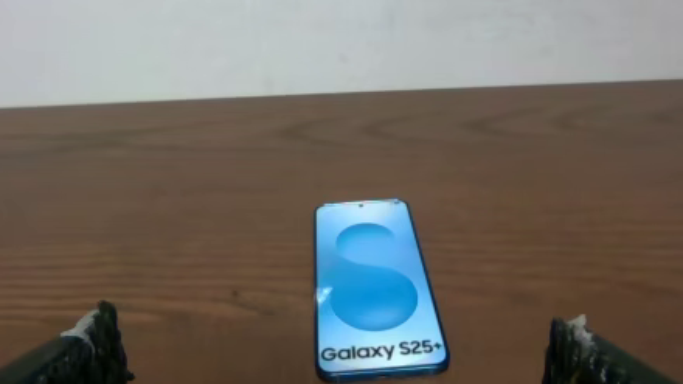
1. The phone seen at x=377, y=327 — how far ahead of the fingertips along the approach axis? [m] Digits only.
0.154
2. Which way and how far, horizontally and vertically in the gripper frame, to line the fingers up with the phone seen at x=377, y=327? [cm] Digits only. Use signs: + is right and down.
[2.3, 13.8]
